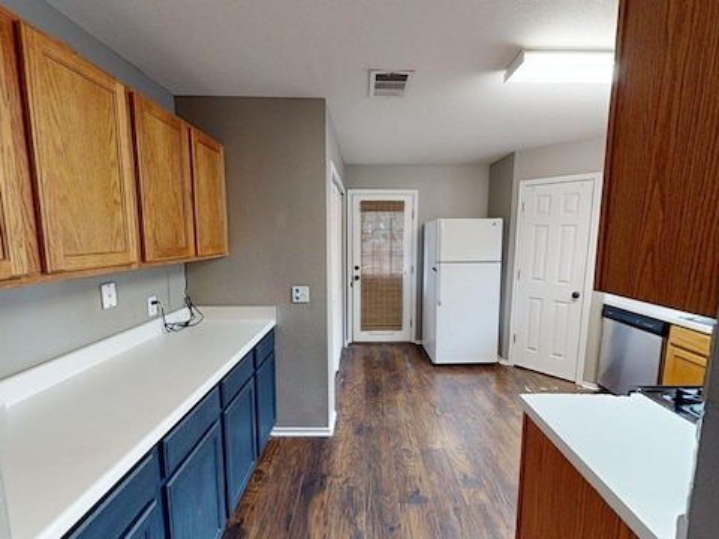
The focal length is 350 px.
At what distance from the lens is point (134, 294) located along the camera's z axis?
1.92 meters

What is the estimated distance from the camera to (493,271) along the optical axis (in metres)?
3.73

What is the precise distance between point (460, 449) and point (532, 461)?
1.28 metres

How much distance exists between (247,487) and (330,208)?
1845mm

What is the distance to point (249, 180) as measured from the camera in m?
2.35

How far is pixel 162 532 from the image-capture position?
1123mm

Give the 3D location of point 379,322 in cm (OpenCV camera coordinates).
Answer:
(27, 69, 458)

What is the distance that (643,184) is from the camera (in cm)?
69

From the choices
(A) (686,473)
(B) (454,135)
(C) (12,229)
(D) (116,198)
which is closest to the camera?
(A) (686,473)

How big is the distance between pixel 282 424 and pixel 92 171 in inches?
77.3

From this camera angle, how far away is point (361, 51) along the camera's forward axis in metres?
1.73

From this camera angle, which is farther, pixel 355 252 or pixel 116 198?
pixel 355 252

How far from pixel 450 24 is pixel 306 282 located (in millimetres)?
1642

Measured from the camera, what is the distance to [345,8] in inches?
55.5

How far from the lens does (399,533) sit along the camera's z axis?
1728 millimetres

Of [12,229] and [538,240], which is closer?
[12,229]

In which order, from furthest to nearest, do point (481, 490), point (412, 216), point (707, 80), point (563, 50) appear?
point (412, 216) > point (481, 490) > point (563, 50) > point (707, 80)

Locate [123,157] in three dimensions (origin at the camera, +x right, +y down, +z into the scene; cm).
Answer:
(-93, -44, 143)

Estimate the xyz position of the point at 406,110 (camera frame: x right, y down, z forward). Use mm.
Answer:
(342, -1140, 2519)

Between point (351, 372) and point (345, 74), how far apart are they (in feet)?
9.02

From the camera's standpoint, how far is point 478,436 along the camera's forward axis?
8.30ft

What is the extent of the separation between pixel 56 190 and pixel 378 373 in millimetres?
3072
